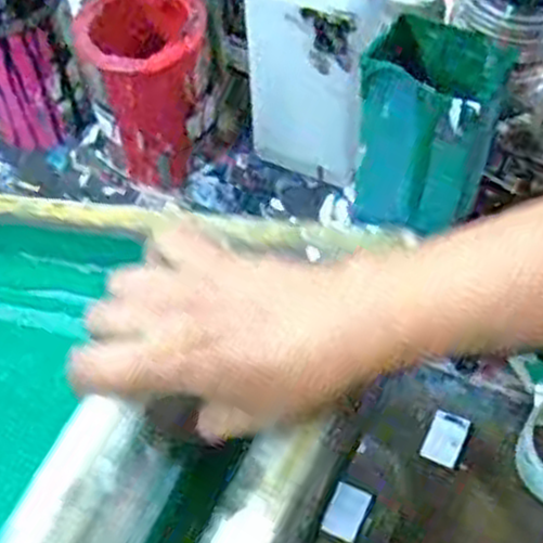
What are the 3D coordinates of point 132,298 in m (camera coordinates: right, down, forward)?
(-0.067, 0.013, 0.415)

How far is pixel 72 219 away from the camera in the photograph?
0.653m

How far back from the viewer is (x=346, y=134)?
2.431 feet

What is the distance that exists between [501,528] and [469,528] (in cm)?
2.4

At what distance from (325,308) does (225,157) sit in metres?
0.456

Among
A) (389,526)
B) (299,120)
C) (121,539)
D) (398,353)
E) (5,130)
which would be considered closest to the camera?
(398,353)

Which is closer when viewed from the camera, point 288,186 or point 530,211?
point 530,211

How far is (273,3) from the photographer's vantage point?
0.662 meters

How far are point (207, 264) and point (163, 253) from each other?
0.035 m

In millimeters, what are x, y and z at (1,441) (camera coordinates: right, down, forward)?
(-192, 121, 600)

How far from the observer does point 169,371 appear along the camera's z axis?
383mm

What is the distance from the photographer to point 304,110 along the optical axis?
74.8cm

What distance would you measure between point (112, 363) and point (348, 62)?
0.370 m

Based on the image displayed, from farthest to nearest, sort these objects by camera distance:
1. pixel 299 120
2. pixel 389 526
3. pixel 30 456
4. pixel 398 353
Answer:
pixel 299 120, pixel 389 526, pixel 30 456, pixel 398 353

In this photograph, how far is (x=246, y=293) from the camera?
0.387 meters

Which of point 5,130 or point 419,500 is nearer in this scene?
point 419,500

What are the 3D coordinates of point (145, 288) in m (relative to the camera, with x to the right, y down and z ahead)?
(-0.061, 0.008, 0.415)

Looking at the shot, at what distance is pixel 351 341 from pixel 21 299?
0.369 metres

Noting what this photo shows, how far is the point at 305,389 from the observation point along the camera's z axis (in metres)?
0.394

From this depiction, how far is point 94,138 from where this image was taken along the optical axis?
2.749 ft

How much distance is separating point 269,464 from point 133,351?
0.325 ft

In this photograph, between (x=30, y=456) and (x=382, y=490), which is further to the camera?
(x=382, y=490)

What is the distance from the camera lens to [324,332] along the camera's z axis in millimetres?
382
